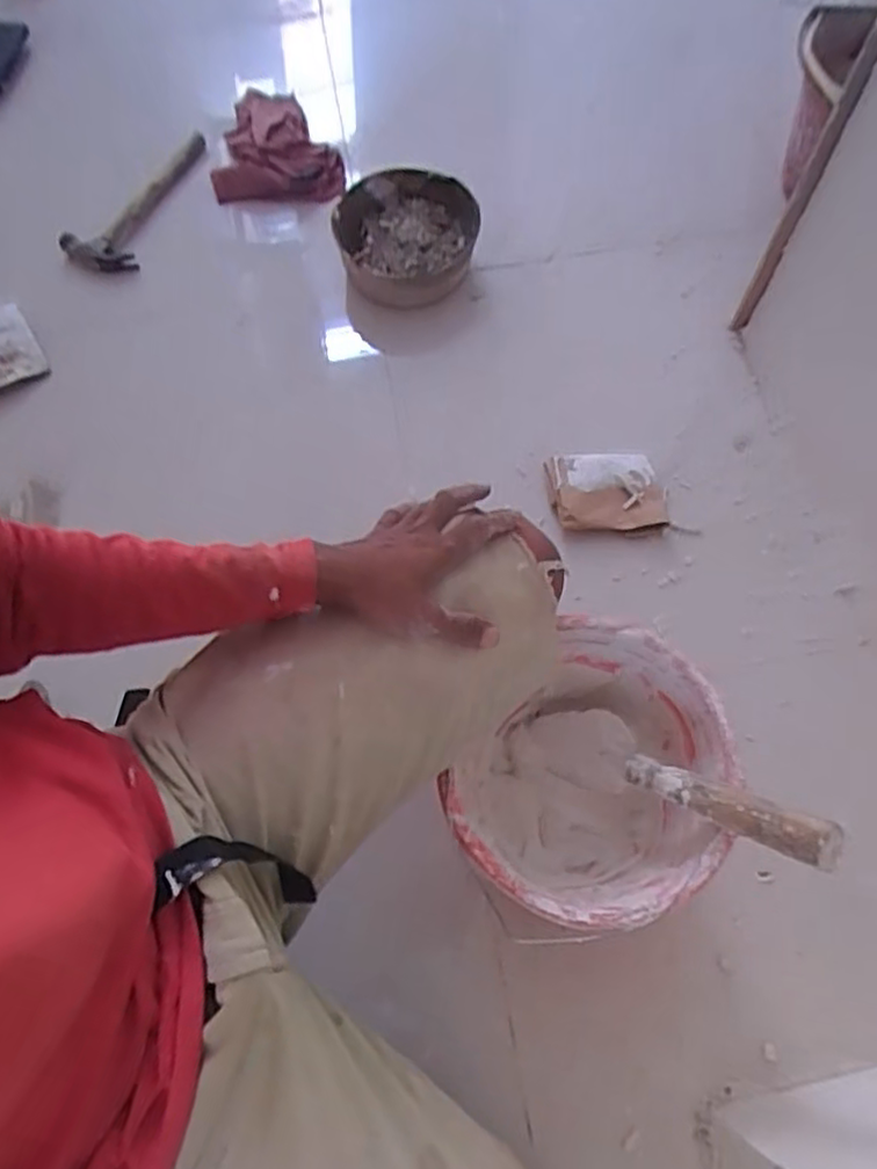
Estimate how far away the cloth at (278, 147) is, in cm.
115.0
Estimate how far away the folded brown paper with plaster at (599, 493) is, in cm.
88.9
